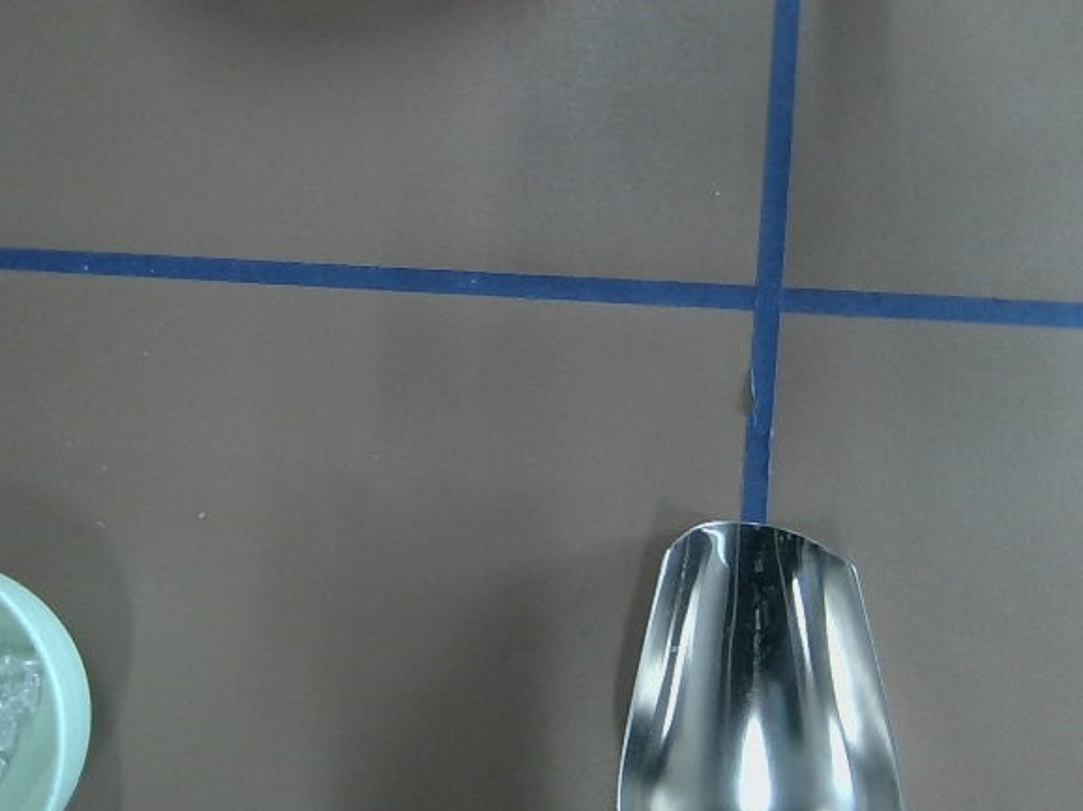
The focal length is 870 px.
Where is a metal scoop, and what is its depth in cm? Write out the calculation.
Location: (759, 781)
Edge pixels: (630, 710), (885, 710)
Size in the image = 885 - 630 = 255 px
Actual size ≈ 9.1 cm
Depth = focal length · actual size / size in the image = 870 · 9.1 / 255 = 31.0 cm
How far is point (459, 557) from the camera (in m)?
0.352
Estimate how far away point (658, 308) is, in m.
0.350
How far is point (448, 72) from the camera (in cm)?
36.5
